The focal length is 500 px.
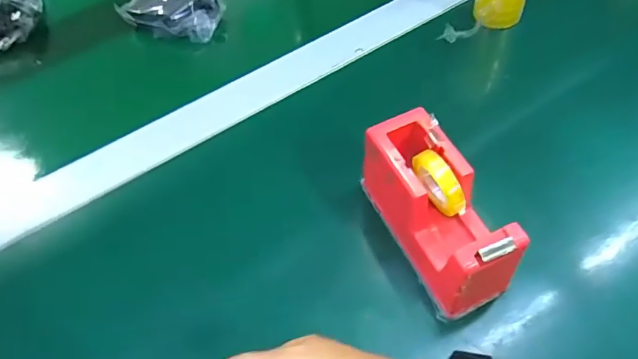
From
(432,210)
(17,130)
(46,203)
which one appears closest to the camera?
(432,210)

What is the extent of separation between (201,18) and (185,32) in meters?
0.024

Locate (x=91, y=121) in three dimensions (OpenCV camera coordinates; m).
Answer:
(-0.360, -0.092, 0.796)

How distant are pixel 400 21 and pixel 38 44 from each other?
1.433ft

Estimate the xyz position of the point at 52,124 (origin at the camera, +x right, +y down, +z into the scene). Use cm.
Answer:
(-40.3, -8.3, 76.2)

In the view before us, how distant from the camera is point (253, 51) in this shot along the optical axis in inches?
37.67

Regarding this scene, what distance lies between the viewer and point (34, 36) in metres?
0.599

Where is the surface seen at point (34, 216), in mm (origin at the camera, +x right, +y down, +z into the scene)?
(-251, 33, 446)

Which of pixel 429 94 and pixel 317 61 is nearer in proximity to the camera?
pixel 317 61

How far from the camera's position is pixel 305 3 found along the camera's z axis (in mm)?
974

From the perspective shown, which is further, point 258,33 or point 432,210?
point 258,33

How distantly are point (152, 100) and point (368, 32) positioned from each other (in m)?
0.466

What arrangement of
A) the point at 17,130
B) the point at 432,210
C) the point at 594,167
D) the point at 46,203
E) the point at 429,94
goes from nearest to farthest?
the point at 432,210
the point at 46,203
the point at 429,94
the point at 17,130
the point at 594,167

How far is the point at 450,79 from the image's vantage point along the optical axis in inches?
22.30

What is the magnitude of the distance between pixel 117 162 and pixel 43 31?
27.9 cm

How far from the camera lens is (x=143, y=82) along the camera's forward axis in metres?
0.817

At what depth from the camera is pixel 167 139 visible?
47.1cm

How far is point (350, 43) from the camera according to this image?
0.521m

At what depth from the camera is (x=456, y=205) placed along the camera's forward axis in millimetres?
334

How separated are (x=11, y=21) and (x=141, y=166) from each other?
273 millimetres

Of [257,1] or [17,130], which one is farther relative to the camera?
[257,1]

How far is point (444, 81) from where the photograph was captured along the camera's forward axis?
0.567m

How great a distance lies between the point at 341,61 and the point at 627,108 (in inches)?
20.20
